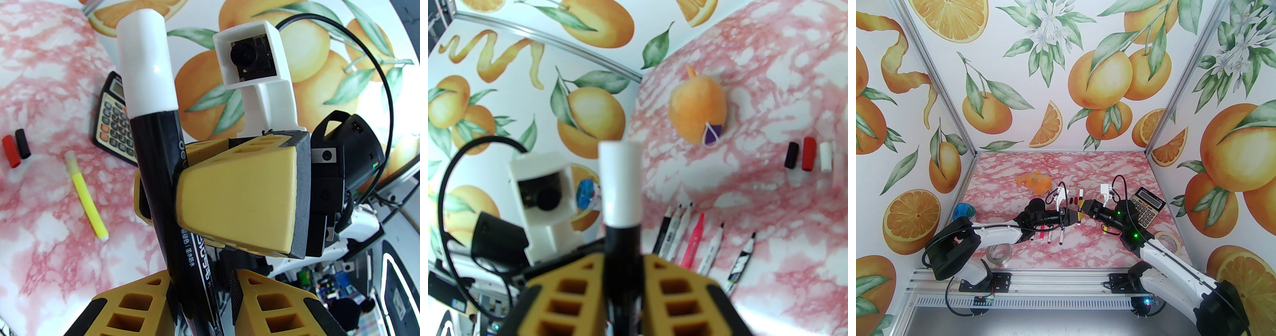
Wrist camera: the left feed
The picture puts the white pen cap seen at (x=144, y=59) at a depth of 53 mm.
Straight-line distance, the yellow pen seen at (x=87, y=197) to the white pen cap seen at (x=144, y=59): 260 mm.
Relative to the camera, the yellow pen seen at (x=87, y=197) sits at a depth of 263 mm.
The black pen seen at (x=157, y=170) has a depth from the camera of 59 mm.
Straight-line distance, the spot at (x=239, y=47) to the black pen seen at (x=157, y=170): 104 mm.
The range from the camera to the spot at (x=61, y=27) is 345 mm.
